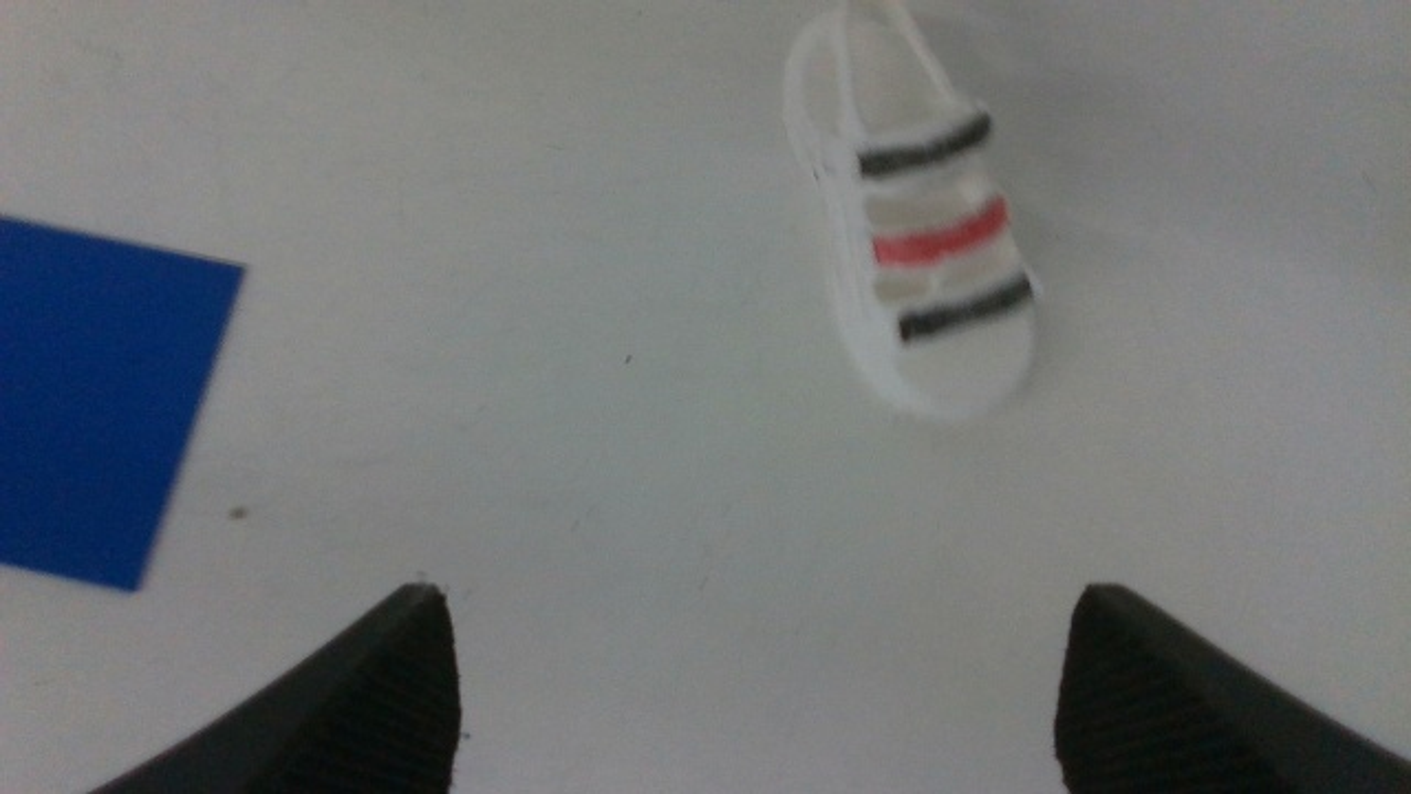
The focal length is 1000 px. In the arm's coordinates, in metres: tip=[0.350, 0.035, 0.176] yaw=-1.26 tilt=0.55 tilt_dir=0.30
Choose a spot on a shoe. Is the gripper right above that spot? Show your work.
Shoe: at (916, 245)
Spot straight below the gripper: (724, 619)
Gap right in the picture ≈ 0.052 m
Gap up in the picture ≈ 0.103 m
Picture right, in the arm's axes = (cos(yaw), sin(yaw)) = (cos(-1.26), sin(-1.26)) = (0.306, -0.952)
Picture up, in the arm's axes = (-sin(yaw), cos(yaw)) = (0.952, 0.306)
Move = gap right · picture right + gap up · picture up = 0.052 · (0.306, -0.952) + 0.103 · (0.952, 0.306) = (0.114, -0.018) m
Goal = tip + move = (0.350, 0.035) + (0.114, -0.018) = (0.464, 0.017) m
Length of the move = √(0.114² + (-0.018)²) = 0.115 m
Lined up (within 0.02 m)? 0.115 ≥ 0.02, so no
